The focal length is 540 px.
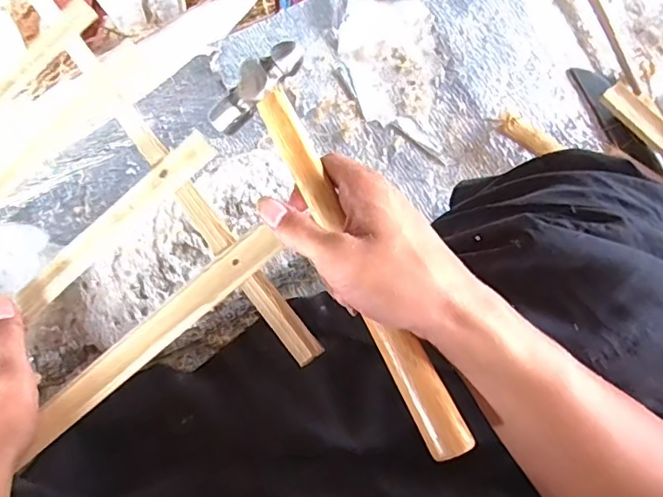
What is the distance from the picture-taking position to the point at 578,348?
31.1 cm

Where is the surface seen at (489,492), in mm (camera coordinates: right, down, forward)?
(97, 149, 330)

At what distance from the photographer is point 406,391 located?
308mm

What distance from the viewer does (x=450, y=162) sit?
0.550 meters

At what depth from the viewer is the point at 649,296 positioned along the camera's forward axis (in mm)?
311

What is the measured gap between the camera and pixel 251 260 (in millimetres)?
370

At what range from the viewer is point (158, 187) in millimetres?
396

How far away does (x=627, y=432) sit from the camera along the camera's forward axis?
0.280 meters

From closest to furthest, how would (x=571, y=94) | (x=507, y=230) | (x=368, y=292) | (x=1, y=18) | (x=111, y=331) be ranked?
1. (x=368, y=292)
2. (x=507, y=230)
3. (x=111, y=331)
4. (x=571, y=94)
5. (x=1, y=18)

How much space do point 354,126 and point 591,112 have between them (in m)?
0.241

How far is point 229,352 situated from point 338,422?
0.141 metres

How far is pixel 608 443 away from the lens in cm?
27.5

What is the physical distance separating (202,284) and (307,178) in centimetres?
10.3

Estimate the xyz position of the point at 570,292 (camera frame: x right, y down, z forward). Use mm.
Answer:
(141, 26, 318)

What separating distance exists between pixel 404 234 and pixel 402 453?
0.153m

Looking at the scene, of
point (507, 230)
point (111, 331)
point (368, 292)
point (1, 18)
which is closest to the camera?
point (368, 292)

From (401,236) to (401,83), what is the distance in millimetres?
332

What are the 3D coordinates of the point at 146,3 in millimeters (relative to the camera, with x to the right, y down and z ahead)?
(-354, -468, 1028)

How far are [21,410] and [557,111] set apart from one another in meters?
0.540

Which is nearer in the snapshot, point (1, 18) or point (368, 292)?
point (368, 292)

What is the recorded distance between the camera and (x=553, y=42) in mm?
565

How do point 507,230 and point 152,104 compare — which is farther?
point 152,104

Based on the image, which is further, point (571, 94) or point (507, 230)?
point (571, 94)
